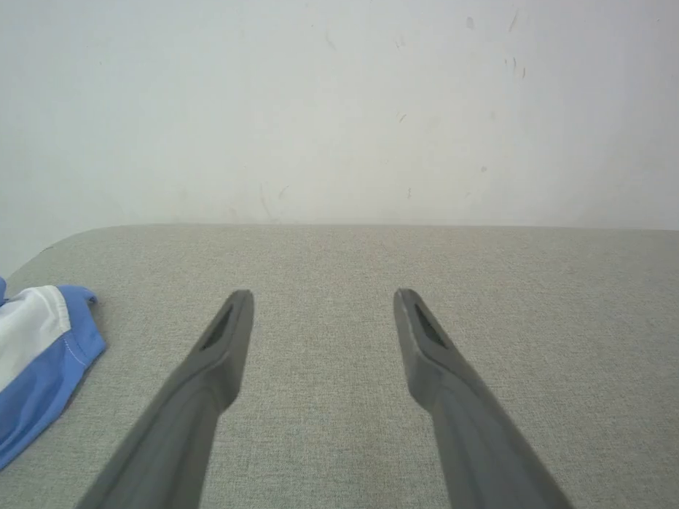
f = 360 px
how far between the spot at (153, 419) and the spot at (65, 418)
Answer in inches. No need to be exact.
10in.

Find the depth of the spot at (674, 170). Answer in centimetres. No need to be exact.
63cm.

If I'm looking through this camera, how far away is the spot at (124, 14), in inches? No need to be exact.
19in.

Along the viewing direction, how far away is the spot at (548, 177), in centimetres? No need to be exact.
63cm.

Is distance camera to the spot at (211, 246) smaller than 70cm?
Yes.

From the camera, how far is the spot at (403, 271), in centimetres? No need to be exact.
39cm.

